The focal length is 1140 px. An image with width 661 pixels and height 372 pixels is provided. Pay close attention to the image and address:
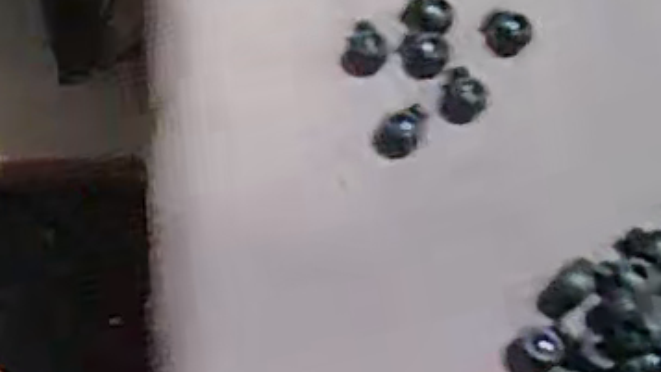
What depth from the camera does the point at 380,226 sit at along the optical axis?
0.389m

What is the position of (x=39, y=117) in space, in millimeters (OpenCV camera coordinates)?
(-286, -67, 1106)

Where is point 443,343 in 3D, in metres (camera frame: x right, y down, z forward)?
(0.036, 0.050, 0.367)

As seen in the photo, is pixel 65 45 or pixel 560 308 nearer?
pixel 560 308

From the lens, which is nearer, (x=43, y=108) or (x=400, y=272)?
(x=400, y=272)

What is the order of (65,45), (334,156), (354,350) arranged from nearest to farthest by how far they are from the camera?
1. (354,350)
2. (334,156)
3. (65,45)

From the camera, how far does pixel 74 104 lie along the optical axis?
110.2cm

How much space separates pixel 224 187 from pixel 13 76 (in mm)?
739

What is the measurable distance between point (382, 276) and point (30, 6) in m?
0.730

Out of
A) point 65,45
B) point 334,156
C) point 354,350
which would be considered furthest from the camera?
point 65,45

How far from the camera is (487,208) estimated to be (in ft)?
1.297

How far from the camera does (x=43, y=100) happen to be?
1.097m

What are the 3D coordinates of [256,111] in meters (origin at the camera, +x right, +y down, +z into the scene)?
(-0.027, -0.027, 0.409)

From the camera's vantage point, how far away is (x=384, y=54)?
42.0 cm

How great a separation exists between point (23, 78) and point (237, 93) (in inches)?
28.20

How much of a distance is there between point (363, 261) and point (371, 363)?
3.6cm

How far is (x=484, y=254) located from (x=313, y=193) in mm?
61

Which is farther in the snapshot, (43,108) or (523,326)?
(43,108)

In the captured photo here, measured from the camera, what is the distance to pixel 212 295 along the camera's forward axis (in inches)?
14.47

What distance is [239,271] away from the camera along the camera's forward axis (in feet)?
1.224

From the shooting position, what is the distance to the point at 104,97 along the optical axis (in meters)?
1.100

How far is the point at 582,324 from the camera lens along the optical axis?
370 mm
